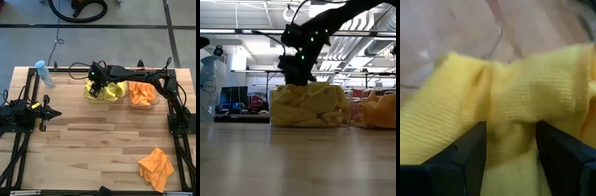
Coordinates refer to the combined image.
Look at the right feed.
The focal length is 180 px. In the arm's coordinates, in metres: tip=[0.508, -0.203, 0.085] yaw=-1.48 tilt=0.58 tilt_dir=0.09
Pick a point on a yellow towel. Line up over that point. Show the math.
Yellow towel: pixel (509, 128)
Going straight down, the gripper lands at: (514, 129)
Offset right in the image ≈ -0.003 m
Offset up in the image ≈ -0.001 m
Image right, in the arm's axes = (cos(yaw), sin(yaw)) = (cos(-1.48), sin(-1.48)) = (0.091, -0.996)
Image up, in the arm's axes = (-sin(yaw), cos(yaw)) = (0.996, 0.091)
Move = offset right × image right + offset up × image up = -0.003 × (0.091, -0.996) + (-0.001) × (0.996, 0.091) = (-0.001, 0.003) m
New position = tip + move = (0.508, -0.203) + (-0.001, 0.003) = (0.507, -0.200) m
Distance to move = √((-0.001)² + 0.003²) = 0.003 m
Already lined up (within 0.02 m)? 0.003 < 0.02, so yes
